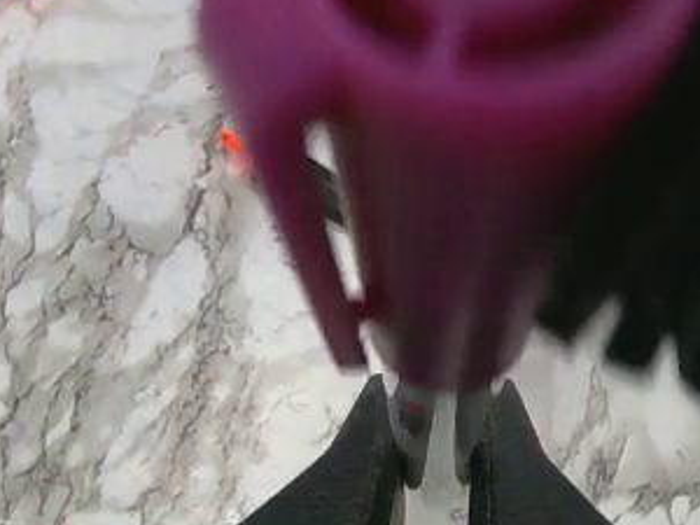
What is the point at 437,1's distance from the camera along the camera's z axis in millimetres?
41

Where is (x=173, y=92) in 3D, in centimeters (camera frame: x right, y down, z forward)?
(-9.4, -9.3, 52.4)

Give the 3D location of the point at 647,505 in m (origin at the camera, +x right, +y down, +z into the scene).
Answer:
(0.149, 0.122, 0.442)

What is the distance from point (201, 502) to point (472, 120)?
0.384 meters

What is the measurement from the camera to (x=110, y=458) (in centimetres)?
40.7

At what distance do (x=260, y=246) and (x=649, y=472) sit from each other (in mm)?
231

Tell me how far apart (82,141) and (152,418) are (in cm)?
15.9

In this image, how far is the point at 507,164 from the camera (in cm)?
4.3

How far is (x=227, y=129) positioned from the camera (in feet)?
1.696

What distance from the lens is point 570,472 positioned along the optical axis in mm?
444

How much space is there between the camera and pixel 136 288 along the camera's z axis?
454mm

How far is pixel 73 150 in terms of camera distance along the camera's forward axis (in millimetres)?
490

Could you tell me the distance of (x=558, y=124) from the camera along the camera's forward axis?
0.041m

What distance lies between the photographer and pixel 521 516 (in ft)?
0.280

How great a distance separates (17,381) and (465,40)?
1.345 ft

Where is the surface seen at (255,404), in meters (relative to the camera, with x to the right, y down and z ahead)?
(-0.042, 0.066, 0.432)

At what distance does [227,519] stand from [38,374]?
0.105 m
